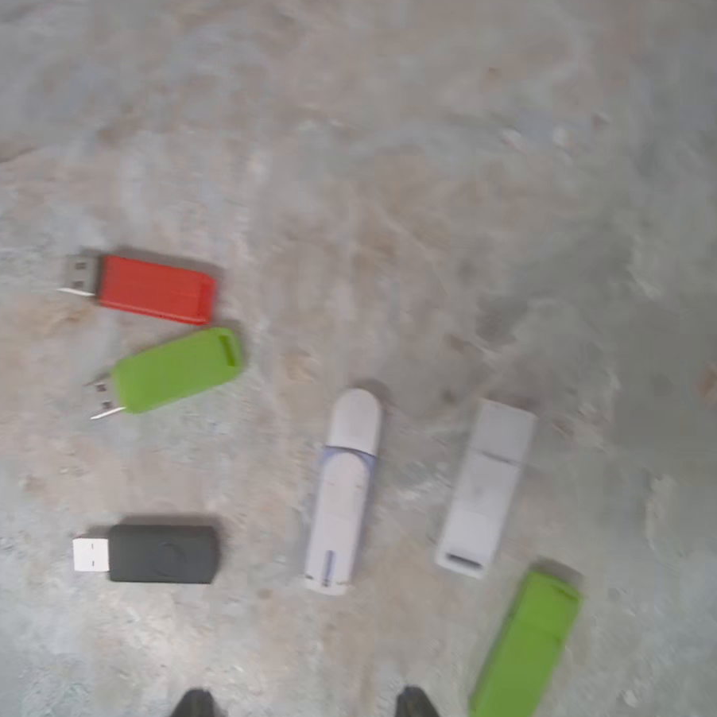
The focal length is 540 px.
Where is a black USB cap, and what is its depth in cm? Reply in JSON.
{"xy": [141, 552], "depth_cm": 19.6}
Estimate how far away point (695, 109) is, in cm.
18.5
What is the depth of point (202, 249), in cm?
19.7
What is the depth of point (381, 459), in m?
0.198
